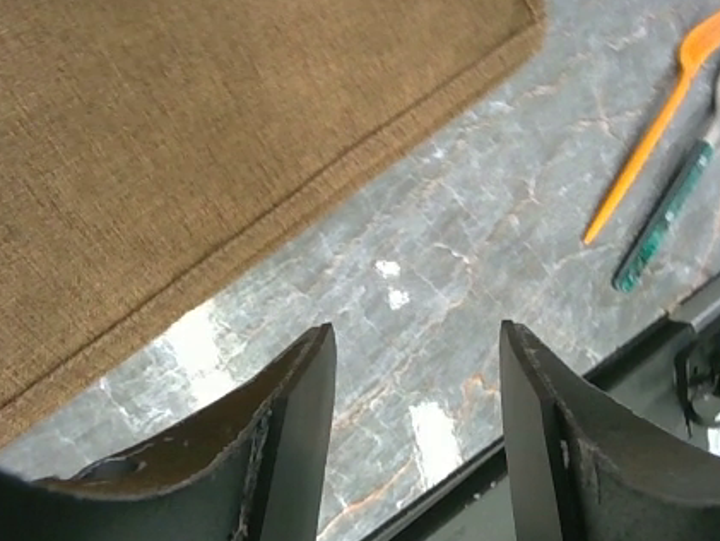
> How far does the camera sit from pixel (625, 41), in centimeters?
35.7 centimeters
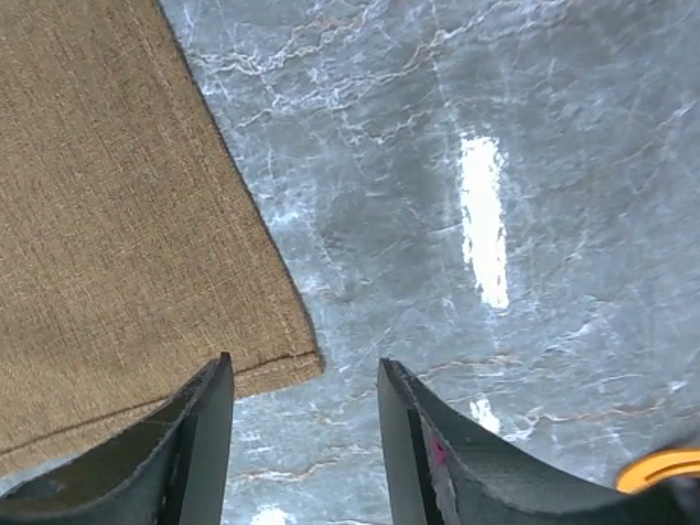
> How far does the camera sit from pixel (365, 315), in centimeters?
20.5 centimeters
